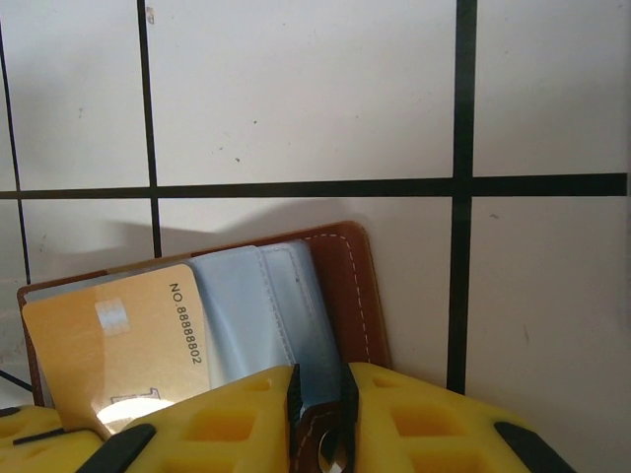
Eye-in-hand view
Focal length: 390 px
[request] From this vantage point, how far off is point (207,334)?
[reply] roughly 110 mm
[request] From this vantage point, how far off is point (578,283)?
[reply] roughly 72 mm
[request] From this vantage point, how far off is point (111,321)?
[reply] roughly 113 mm
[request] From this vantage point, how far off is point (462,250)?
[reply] roughly 82 mm
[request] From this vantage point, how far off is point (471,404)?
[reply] roughly 69 mm
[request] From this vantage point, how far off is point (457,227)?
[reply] roughly 82 mm
